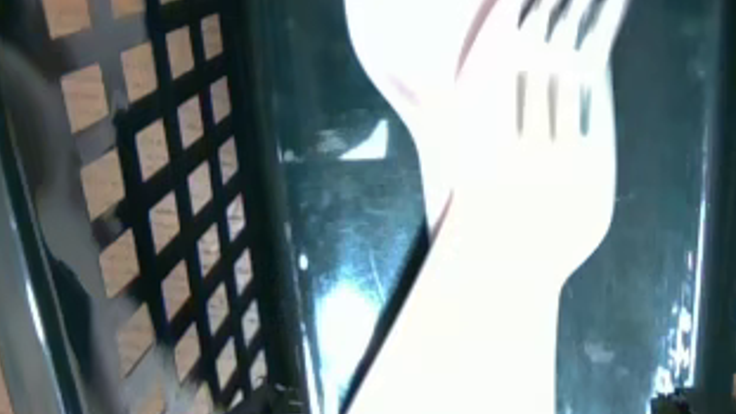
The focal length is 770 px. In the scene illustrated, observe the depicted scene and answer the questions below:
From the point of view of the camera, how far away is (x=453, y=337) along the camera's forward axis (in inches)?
7.29

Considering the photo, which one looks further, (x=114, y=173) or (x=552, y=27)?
(x=552, y=27)

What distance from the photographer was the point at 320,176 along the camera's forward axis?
0.177 m

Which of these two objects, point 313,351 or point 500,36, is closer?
point 500,36

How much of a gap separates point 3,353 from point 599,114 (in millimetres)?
117

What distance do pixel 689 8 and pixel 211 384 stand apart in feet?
0.399

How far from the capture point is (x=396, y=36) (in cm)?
15.7

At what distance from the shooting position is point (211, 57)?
145 millimetres

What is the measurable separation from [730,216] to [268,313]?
10.6 cm

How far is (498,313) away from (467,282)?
0.038 feet

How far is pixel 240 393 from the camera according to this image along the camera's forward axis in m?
0.160

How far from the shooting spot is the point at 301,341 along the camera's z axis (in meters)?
0.193

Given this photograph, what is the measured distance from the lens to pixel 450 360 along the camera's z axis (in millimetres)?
188

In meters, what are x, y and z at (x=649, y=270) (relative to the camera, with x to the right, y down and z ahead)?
(0.068, 0.015, 0.179)

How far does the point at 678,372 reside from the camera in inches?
7.40

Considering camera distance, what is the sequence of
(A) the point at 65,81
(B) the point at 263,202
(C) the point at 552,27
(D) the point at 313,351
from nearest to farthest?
1. (A) the point at 65,81
2. (C) the point at 552,27
3. (B) the point at 263,202
4. (D) the point at 313,351

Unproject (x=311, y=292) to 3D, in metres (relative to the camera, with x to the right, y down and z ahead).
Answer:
(-0.013, 0.020, 0.188)

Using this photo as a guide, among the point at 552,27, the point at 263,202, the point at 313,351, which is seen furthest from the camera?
the point at 313,351

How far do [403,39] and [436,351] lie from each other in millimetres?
76

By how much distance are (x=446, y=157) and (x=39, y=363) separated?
0.091m

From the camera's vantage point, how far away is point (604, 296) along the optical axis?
7.19 inches

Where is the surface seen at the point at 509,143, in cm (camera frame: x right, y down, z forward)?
(3.0, -1.4, 16.1)

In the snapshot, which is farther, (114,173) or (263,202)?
(263,202)
